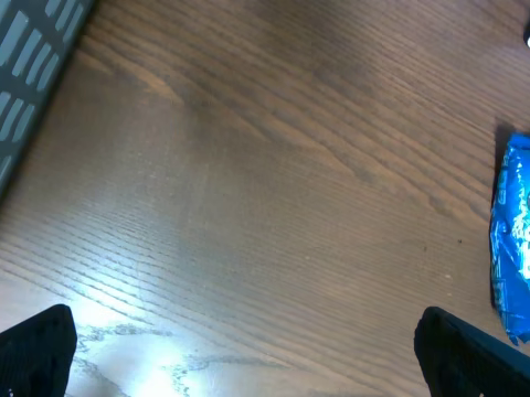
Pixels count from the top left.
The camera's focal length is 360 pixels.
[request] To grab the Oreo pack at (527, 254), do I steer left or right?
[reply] Right
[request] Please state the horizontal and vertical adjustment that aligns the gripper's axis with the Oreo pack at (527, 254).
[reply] 27.0cm to the right and 12.3cm down
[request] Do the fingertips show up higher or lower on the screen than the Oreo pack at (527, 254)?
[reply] Lower
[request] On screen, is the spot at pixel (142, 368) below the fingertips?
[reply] Yes
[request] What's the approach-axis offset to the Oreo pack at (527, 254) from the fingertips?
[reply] 21.0cm
